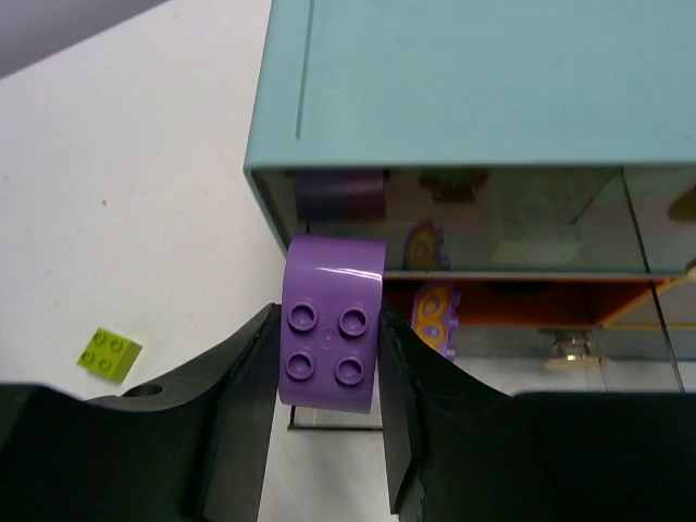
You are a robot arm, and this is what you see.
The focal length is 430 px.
### Can you tell how far the purple brick at (332, 324) is from the camera? Answer in a sentence.
Relative to the camera, the purple brick at (332, 324) sits at a depth of 5.3 inches.

### Tell me the distance from the viewpoint to pixel (99, 59). Answer in a sentence.
Pixel (99, 59) appears at a camera distance of 19.7 inches.

### Camera distance of pixel (251, 493)? Answer in a sentence.
The distance from the camera to pixel (251, 493) comes out to 3.9 inches.

### what is the distance from camera to pixel (40, 297) minus the distance to the chest at (468, 76)
Answer in a sentence.
Along the optical axis, pixel (40, 297) lies beyond the chest at (468, 76) by 9.6 inches.

### dist the chest at (468, 76) to pixel (665, 97)? Answer in a sentence.
The 3D distance between the chest at (468, 76) and pixel (665, 97) comes to 2.2 inches.

### how far away is pixel (499, 66) from the camera in this shot
Answer in a sentence.
In camera coordinates, pixel (499, 66) has a depth of 5.1 inches.

